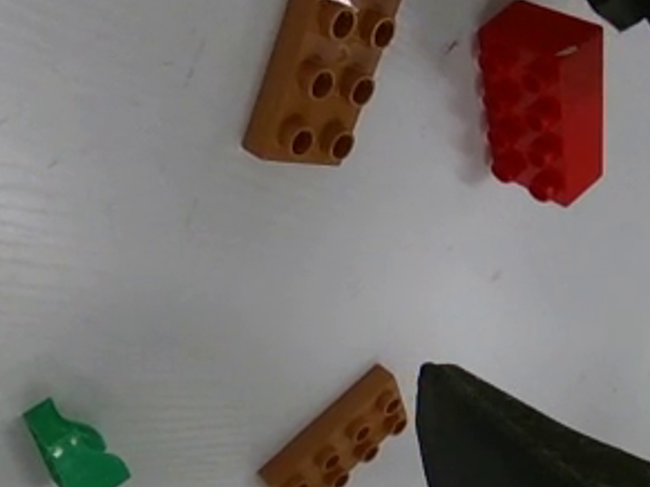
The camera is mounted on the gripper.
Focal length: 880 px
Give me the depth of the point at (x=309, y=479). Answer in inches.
Seen from the camera, the point at (x=309, y=479) lies at a depth of 13.0 inches.
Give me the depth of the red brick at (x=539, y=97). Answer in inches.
Seen from the camera, the red brick at (x=539, y=97) lies at a depth of 11.3 inches.
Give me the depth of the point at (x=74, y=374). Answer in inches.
Seen from the camera, the point at (x=74, y=374) lies at a depth of 9.4 inches.
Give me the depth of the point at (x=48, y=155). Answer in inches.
Seen from the camera, the point at (x=48, y=155) lies at a depth of 7.9 inches.
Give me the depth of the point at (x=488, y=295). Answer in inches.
Seen from the camera, the point at (x=488, y=295) lies at a depth of 14.8 inches.
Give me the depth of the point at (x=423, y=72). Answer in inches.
Seen from the camera, the point at (x=423, y=72) lies at a depth of 11.0 inches.
